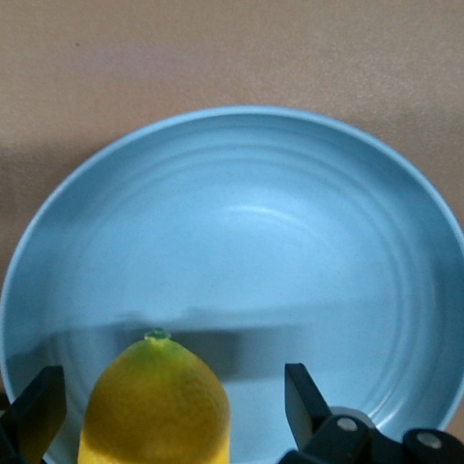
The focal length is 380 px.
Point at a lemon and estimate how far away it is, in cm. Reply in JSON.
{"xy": [157, 406], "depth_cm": 12.7}
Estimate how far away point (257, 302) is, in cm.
17.0
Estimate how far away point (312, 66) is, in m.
0.152
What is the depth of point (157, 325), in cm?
17.1
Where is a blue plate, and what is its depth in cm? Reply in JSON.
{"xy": [275, 213], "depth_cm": 16.1}
